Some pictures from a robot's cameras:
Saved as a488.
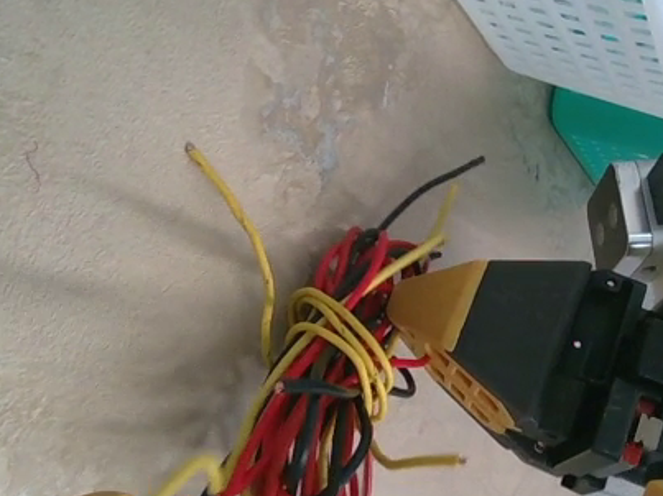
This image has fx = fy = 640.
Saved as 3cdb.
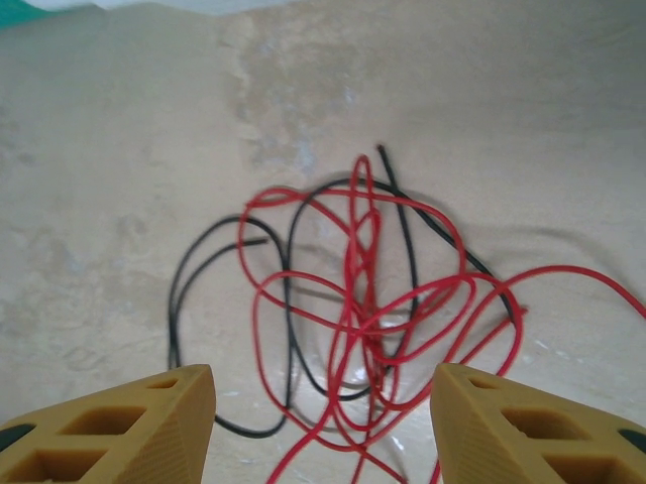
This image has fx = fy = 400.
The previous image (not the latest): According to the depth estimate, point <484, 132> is 336 millimeters from the camera.
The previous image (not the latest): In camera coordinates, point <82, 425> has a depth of 170 millimeters.
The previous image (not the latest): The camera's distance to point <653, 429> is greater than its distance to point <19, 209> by 28 millimeters.
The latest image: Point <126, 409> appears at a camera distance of 73 millimeters.
